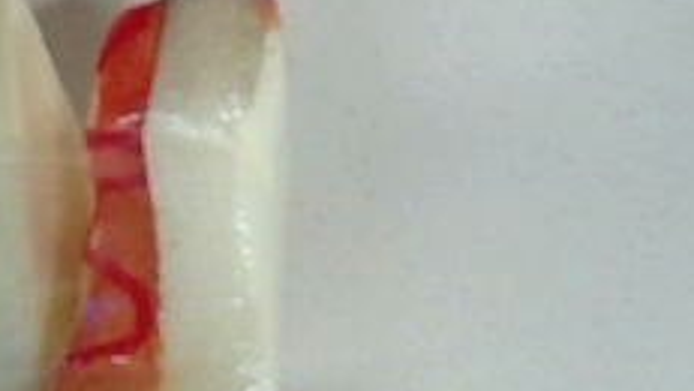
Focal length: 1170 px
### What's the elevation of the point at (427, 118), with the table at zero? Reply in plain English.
It's 0 mm up.

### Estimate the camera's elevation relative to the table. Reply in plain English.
It's 146 mm up.

